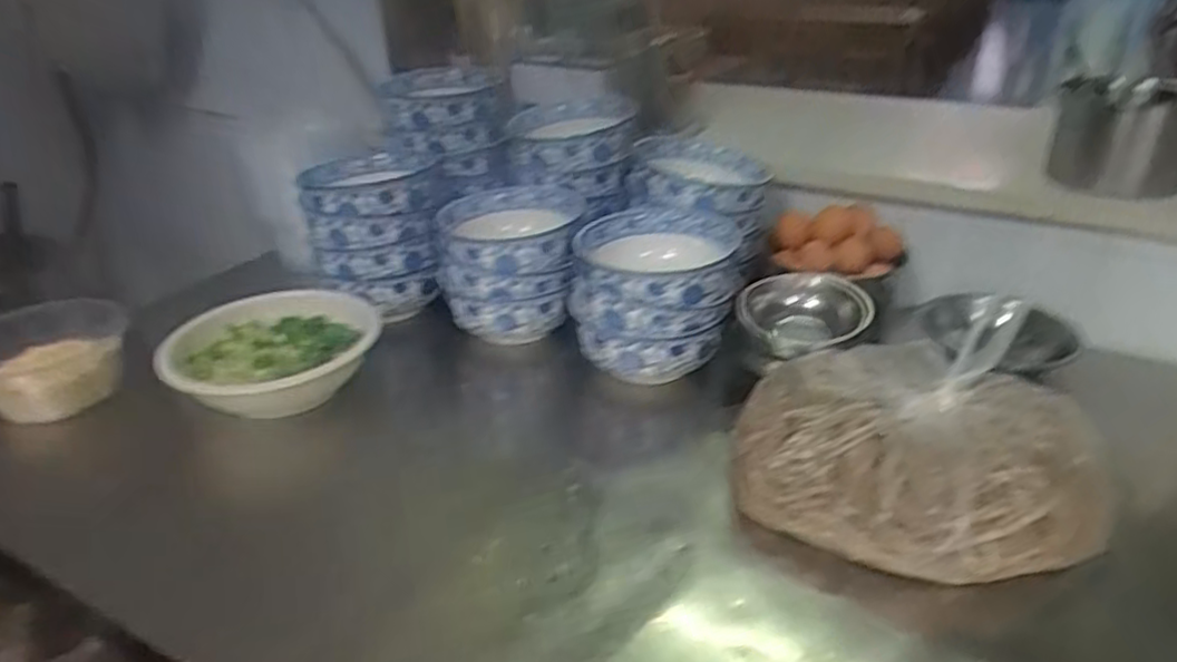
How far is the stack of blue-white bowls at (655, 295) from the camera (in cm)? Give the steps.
Opposite edges: (655, 205), (655, 384)
Real span: about 19.3 cm
Span in pixels = 384 - 205 = 179 px
Focal length: about 760 px
Depth = focal length * real span / span in pixels = 760 * 19.3 / 179 = 81.9 cm
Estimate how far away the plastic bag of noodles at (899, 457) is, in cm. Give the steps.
Opposite edges: (729, 471), (1110, 471)
Real span: about 31.6 cm
Span in pixels = 1110 - 729 = 381 px
Depth = focal length * real span / span in pixels = 760 * 31.6 / 381 = 63.0 cm
